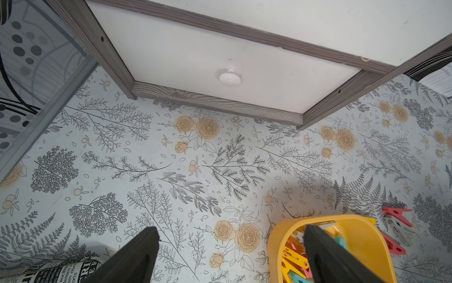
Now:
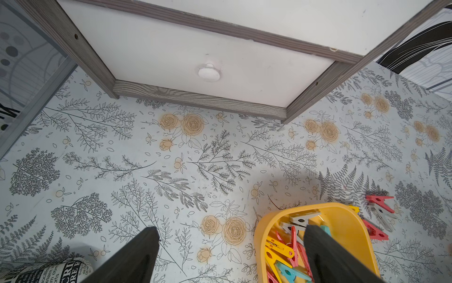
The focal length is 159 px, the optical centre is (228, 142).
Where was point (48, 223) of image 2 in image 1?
[66, 221]
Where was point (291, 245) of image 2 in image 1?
[305, 256]
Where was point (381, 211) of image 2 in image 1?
[398, 224]
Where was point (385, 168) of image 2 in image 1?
[403, 179]
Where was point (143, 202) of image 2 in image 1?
[158, 204]
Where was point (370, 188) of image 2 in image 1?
[387, 200]
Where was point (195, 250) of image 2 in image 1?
[208, 254]
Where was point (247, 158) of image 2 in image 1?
[261, 164]
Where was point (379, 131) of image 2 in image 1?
[397, 140]
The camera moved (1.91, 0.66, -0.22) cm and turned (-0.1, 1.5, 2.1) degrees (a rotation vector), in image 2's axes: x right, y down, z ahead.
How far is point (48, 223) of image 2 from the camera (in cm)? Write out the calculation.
Same point in image 1: (66, 221)
Lens distortion: small, but non-square pixels can throw off triangulation
Depth by eye ~ 21.7 cm
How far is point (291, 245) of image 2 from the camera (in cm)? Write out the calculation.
Same point in image 1: (305, 256)
Lens distortion: small, but non-square pixels can throw off triangulation
Depth by eye ~ 25.6 cm
